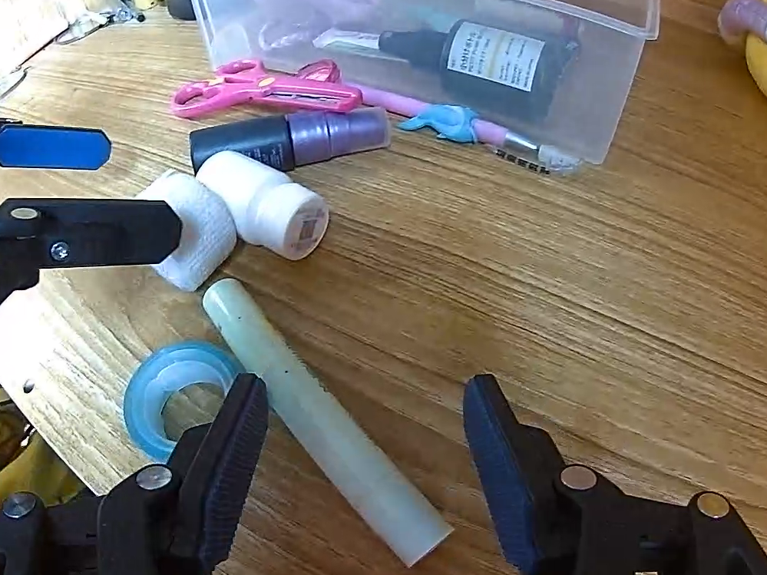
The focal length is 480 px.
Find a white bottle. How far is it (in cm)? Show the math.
Location: (283, 216)
Opposite edges: (239, 236), (280, 172)
Apparent span = √((280 − 239)² + (236 − 172)²) = 76 px
True span ≈ 2.7 cm
Distance = focal length × true span ÷ apparent span = 480 × 2.7 ÷ 76 = 17.1 cm
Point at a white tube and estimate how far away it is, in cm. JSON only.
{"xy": [347, 455], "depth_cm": 11.3}
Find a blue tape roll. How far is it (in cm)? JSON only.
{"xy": [180, 365], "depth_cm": 13.4}
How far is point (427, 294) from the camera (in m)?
0.163
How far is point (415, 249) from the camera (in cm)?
17.7
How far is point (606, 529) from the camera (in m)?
0.061
